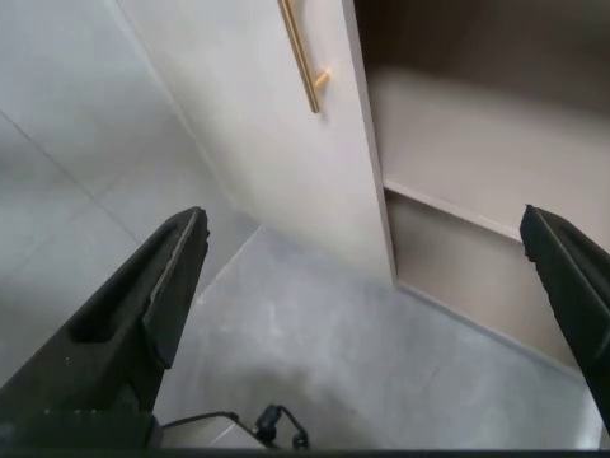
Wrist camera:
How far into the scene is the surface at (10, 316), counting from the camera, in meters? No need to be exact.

Approximately 0.73 m.

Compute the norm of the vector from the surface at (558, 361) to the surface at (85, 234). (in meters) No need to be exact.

Approximately 0.83 m.

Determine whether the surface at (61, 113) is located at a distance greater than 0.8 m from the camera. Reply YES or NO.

NO.

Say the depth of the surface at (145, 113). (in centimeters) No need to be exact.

Approximately 75 cm.

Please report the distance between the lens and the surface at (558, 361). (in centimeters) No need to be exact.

Approximately 63 cm.

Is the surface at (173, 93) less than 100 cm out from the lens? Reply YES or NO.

YES.

